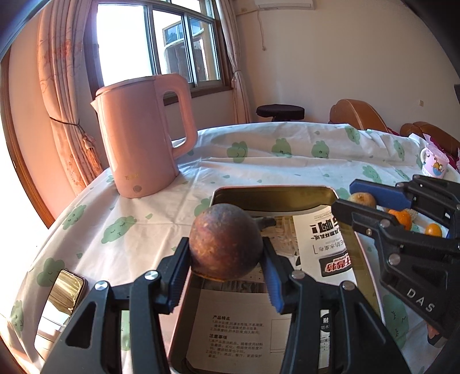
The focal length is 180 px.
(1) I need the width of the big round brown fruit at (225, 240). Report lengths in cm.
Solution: roughly 4.5 centimetres
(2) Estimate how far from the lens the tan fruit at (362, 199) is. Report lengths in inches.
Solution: Approximately 4.0 inches.
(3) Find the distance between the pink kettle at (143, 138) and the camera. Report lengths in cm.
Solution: 26.8 centimetres, roughly.
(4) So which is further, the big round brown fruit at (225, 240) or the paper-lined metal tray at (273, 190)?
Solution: The paper-lined metal tray.
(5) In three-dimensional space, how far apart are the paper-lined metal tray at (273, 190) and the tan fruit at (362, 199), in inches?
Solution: Close to 4.6 inches.
